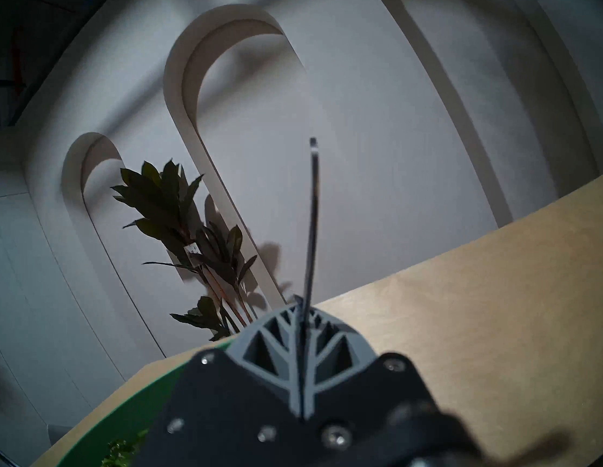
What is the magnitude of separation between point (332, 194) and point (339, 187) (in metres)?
0.058

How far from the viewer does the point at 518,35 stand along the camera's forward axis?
110.2 centimetres

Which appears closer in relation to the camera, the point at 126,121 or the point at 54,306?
the point at 126,121

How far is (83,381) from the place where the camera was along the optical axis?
1745mm

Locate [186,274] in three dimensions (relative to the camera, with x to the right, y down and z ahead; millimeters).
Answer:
(-744, 265, 1666)

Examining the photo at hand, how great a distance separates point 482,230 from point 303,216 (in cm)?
96.0

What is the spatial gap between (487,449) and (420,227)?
1276 millimetres

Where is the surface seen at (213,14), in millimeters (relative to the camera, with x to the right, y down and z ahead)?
(-516, -1282, 1349)

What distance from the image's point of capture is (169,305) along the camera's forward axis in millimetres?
1992

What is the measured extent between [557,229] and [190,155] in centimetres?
162.1

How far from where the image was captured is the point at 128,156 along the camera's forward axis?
160.3cm

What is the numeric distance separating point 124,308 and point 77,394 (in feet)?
2.570

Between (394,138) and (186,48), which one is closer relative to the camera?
(394,138)

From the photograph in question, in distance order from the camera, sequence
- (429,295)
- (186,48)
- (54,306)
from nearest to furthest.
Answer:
1. (429,295)
2. (186,48)
3. (54,306)

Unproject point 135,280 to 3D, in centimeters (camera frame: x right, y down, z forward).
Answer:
(-135.8, 38.8, 203.7)

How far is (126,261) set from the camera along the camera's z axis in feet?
6.624

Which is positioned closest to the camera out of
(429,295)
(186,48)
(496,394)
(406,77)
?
(496,394)

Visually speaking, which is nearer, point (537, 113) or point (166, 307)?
point (537, 113)

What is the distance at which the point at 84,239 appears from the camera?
1.921 meters

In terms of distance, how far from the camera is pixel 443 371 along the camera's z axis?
19.3 cm

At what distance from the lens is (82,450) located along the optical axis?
164 millimetres

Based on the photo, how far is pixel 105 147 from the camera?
6.118 ft

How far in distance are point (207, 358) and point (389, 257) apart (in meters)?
1.541
